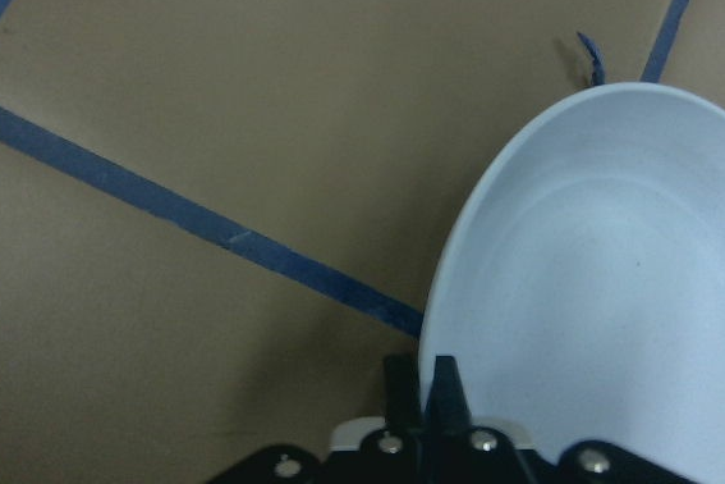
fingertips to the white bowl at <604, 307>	88 millimeters
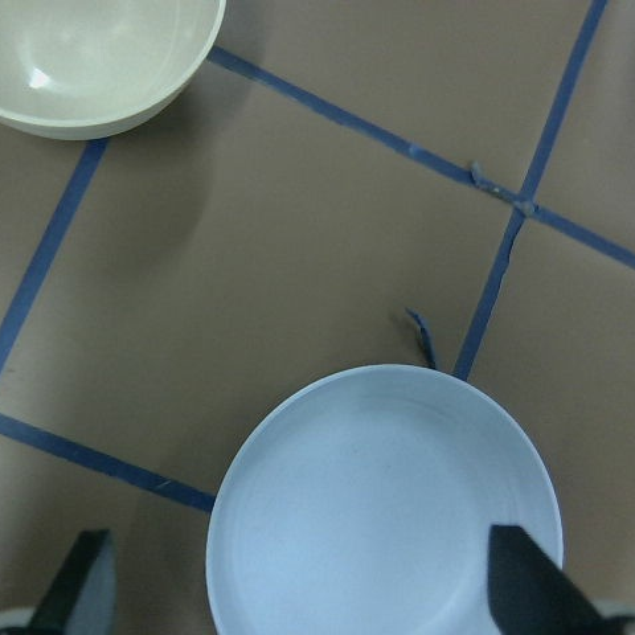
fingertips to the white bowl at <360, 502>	201 millimeters
